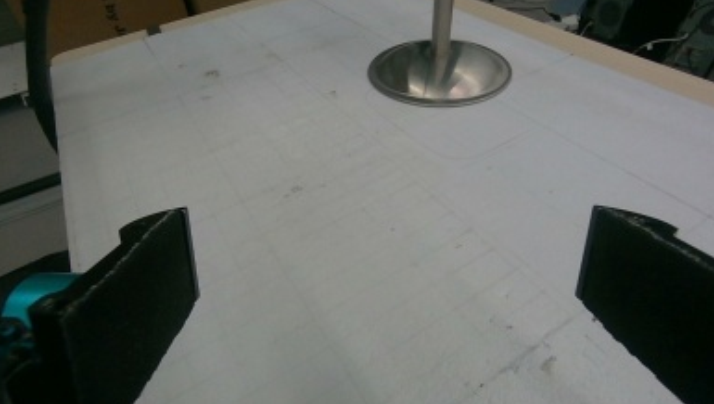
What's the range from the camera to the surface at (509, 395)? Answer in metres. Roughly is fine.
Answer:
About 0.19 metres
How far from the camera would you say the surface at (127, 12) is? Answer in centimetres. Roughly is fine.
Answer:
About 142 centimetres
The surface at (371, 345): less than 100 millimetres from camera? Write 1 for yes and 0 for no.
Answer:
0
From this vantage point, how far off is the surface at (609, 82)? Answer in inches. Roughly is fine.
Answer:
About 15 inches
